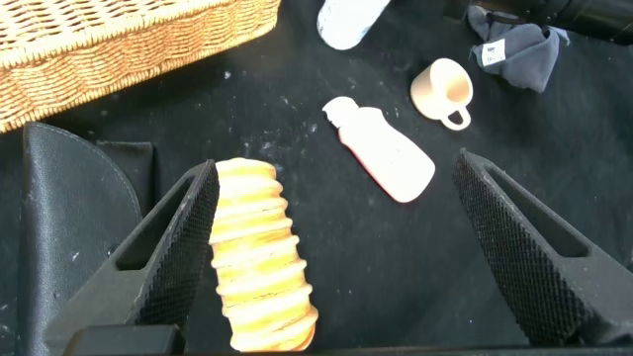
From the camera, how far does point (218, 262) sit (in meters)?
0.21

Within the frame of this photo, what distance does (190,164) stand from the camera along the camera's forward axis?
0.828 ft

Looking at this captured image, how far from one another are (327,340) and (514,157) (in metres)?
0.31

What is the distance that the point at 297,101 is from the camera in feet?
0.99

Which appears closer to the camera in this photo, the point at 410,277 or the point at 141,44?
the point at 141,44

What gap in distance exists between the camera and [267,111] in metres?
0.29

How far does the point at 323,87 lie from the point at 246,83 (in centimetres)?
7.6

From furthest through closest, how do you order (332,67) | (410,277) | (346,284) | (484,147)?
(484,147) > (332,67) > (410,277) > (346,284)

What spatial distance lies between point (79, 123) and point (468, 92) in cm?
35.5

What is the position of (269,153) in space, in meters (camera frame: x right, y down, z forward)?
(-0.035, -0.020, 0.279)

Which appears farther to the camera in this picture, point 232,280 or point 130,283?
point 232,280

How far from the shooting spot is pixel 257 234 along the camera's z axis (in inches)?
8.62

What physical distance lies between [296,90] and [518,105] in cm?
30.9

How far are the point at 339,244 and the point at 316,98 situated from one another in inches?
5.53

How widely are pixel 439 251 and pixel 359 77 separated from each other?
0.638ft

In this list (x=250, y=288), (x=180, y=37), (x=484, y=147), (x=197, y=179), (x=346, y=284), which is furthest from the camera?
(x=484, y=147)

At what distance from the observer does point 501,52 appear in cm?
39.2

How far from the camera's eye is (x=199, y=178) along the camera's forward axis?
10.1 cm

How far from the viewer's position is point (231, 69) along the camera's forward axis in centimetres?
28.8

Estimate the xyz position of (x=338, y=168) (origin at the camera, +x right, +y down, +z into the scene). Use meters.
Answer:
(0.027, -0.008, 0.299)

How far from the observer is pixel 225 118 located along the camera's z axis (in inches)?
10.75

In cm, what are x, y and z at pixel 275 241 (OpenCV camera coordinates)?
(-2.4, 4.5, 22.3)

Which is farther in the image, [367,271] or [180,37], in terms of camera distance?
[367,271]
